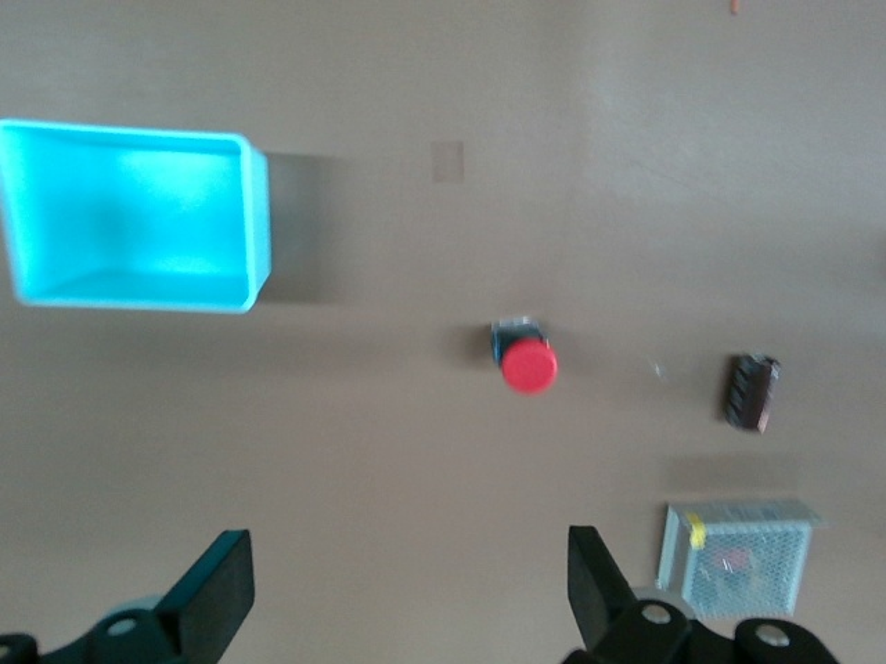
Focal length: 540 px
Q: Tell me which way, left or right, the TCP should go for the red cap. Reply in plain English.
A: Hmm, right.
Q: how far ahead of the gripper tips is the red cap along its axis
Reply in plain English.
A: Roughly 205 mm.
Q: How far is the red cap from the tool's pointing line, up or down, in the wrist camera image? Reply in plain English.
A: About 29 mm up.
